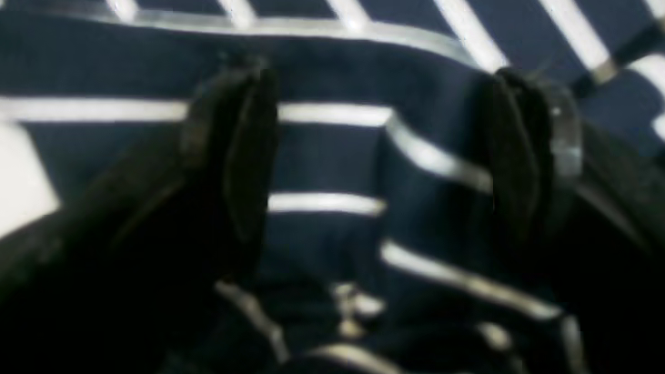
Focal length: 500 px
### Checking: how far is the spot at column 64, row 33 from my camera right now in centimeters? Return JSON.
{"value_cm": 13.8}

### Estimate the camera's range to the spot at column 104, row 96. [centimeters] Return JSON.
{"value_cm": 13.9}

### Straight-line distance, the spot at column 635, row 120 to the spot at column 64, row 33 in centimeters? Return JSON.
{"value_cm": 15.7}

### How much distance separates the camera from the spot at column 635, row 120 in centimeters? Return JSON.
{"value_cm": 12.6}

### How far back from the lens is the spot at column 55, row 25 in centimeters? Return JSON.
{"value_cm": 13.8}

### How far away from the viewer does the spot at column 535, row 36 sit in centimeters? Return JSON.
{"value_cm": 13.5}

